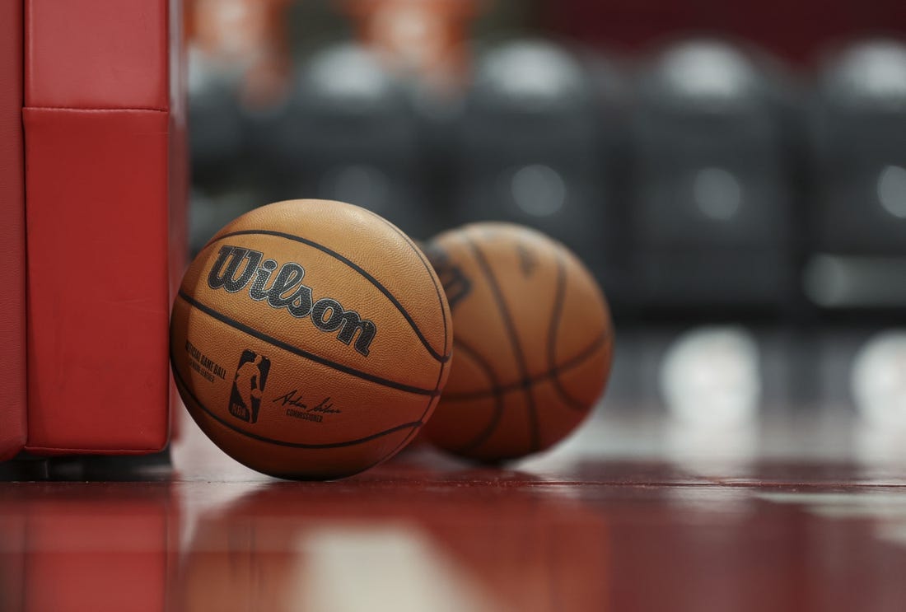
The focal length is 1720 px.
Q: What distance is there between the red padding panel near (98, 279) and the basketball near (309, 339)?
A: 0.20 meters
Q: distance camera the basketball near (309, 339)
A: 1.45 meters
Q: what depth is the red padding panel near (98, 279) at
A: 1.50 meters
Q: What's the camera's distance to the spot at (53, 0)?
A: 1.52 meters
